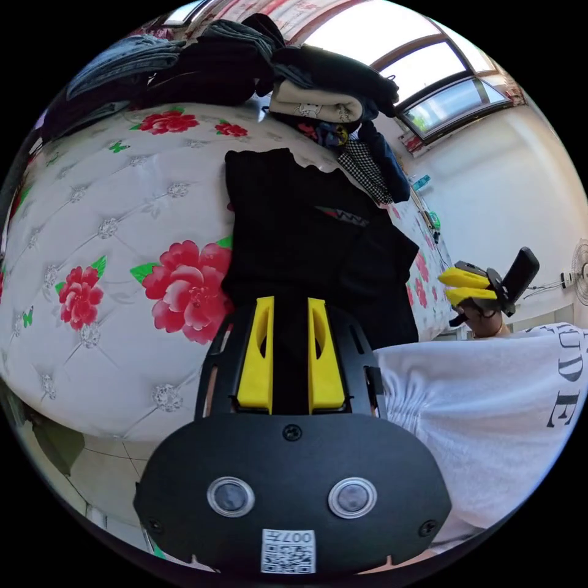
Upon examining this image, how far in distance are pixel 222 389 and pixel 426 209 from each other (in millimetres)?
2076

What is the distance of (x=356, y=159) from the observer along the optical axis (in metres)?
0.475

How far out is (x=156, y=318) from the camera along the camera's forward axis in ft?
0.529

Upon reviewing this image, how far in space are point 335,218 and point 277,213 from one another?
156 millimetres

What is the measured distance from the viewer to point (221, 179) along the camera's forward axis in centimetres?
24.5

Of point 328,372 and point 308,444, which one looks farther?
point 328,372

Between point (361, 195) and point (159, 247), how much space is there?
0.565 meters

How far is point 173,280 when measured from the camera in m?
0.182

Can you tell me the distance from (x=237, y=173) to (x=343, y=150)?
497 mm

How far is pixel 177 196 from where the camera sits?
0.654 ft

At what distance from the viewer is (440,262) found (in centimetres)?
112.0

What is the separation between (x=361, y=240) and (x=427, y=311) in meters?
0.511

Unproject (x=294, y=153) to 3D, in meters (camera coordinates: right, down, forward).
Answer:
(-0.006, -0.401, 0.381)

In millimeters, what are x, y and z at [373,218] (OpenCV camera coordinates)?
(239, -245, 474)

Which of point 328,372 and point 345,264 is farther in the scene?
point 345,264

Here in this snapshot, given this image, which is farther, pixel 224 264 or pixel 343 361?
pixel 224 264

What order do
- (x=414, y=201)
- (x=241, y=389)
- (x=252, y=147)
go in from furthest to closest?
(x=414, y=201), (x=252, y=147), (x=241, y=389)

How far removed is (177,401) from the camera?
0.148m

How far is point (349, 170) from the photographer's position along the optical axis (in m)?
0.512

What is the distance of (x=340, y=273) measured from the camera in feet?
0.994

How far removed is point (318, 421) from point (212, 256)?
0.228 meters

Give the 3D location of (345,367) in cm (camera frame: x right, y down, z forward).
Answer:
(2.2, 3.2, 7.4)

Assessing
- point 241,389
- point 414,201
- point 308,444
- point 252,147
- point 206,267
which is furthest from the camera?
point 414,201
